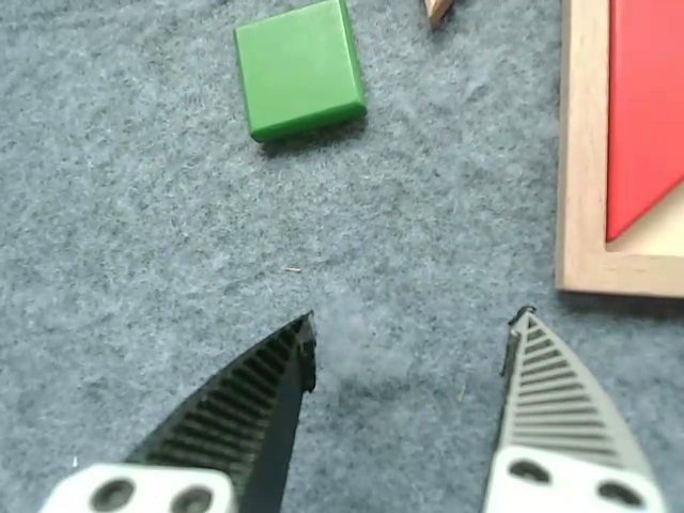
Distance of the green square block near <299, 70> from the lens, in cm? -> 14.1 centimeters
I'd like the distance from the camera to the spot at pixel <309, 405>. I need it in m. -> 0.139 meters
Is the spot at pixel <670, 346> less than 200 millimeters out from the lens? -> yes
